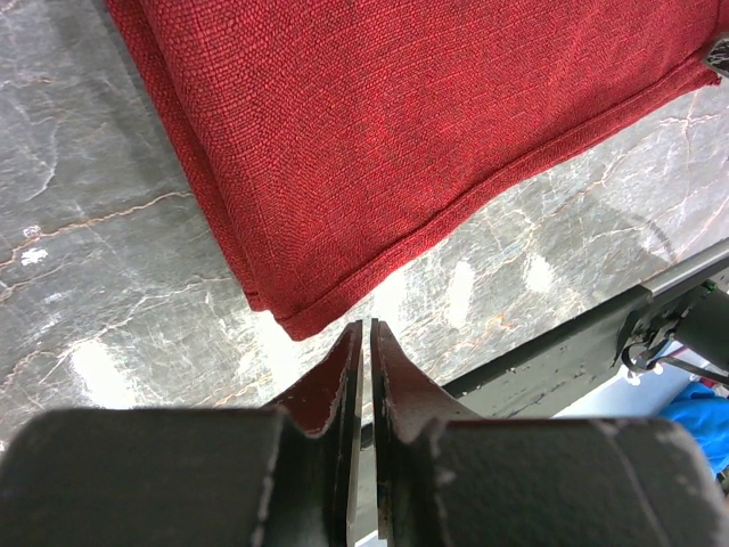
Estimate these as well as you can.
The image puts pixel (x=68, y=258) at a depth of 12.0 cm.
The extra depth of pixel (x=492, y=310) over pixel (x=265, y=132) is 14.4 cm.
Along the camera's viewing axis, pixel (x=486, y=65) is 15.4 cm out.
Pixel (x=174, y=24) is at a depth of 9.2 cm.
Measured from the camera, pixel (x=222, y=241) is 13.1 cm away.
In this image, the depth of pixel (x=13, y=378) is roughly 13.0 cm.
Straight-line distance, pixel (x=265, y=132) to pixel (x=174, y=24): 3.0 cm.
